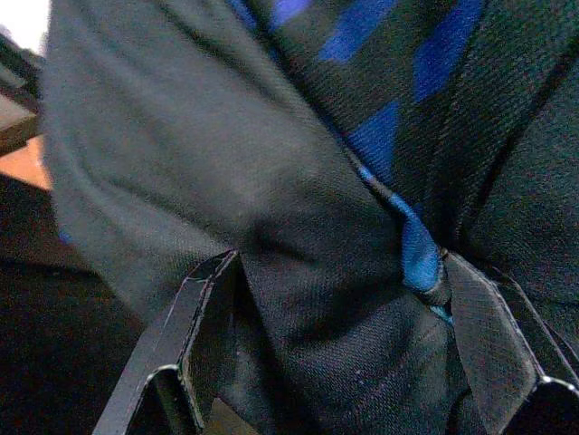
> Estimate, in the real 3D scene, the distance from pixel (539, 233) to pixel (565, 251).
8 mm
> How much distance separates the camera from pixel (380, 343)?
102 mm
> Ranking pixel (105, 102) and pixel (165, 368) by distance from the camera, which comes out farther?
Pixel (105, 102)
> Find the distance between pixel (539, 233) and the camera.
85 mm
> I'm trying to tell which is farther from the camera, pixel (542, 380) or pixel (565, 251).
Pixel (565, 251)
> depth of pixel (341, 235)
93 mm
